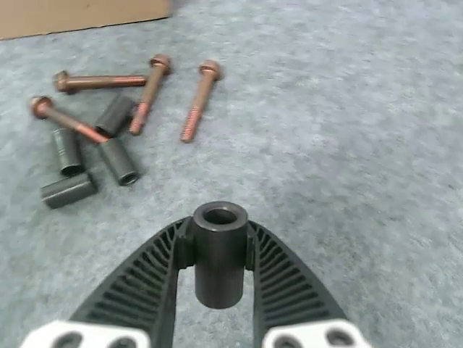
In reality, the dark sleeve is 0.02 m wide.
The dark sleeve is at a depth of 0.12 m.
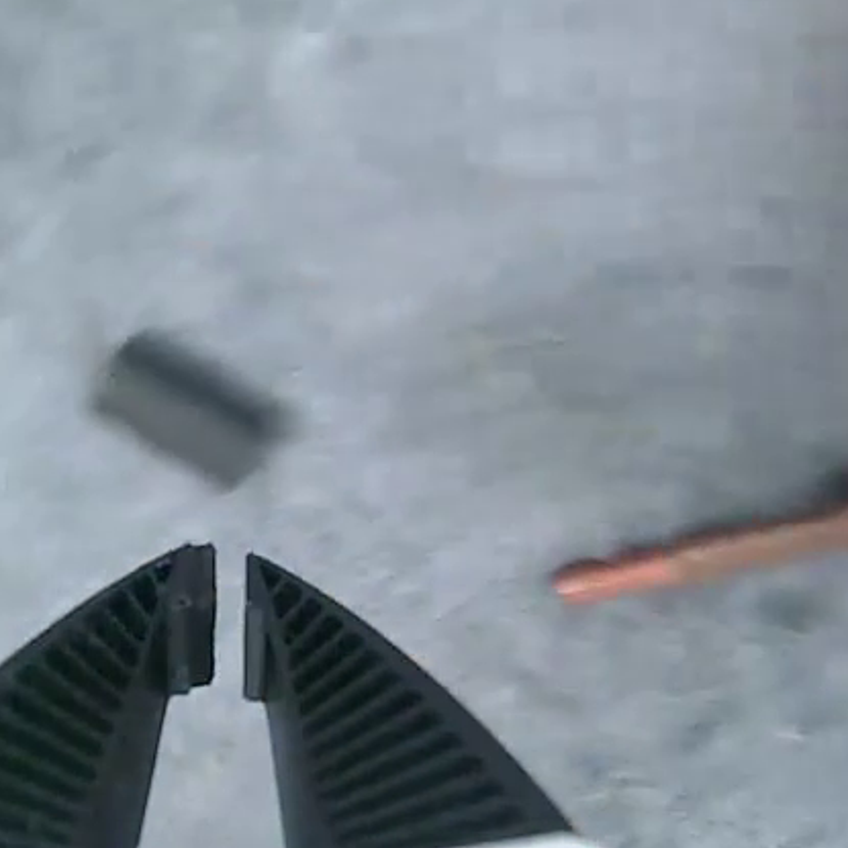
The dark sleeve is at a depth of 0.19 m.
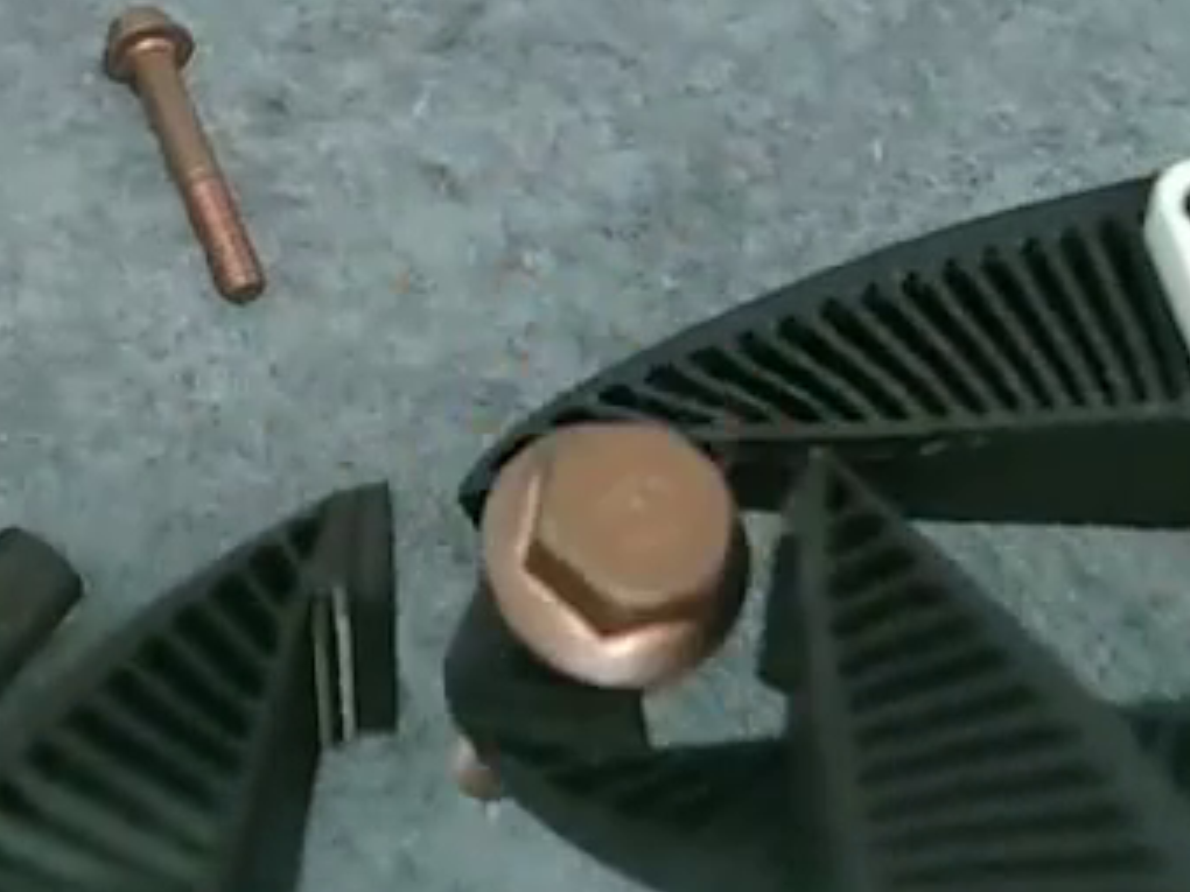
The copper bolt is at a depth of 0.12 m.
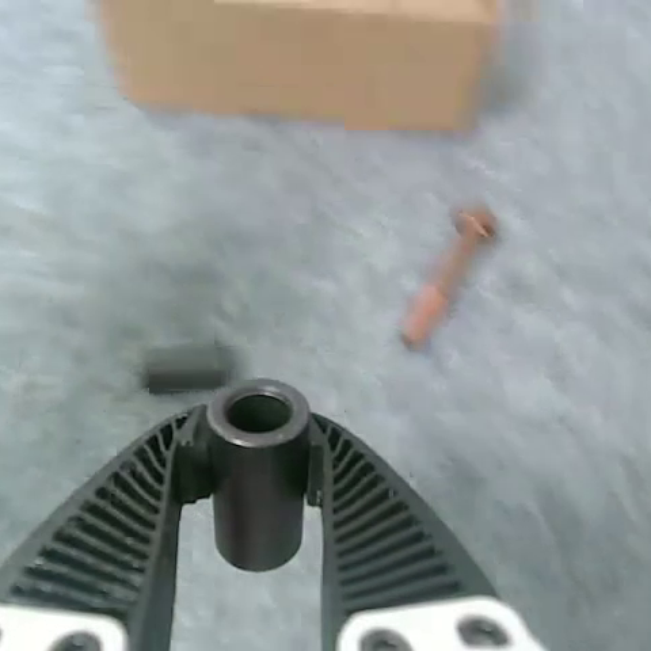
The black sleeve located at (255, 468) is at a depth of 0.11 m.
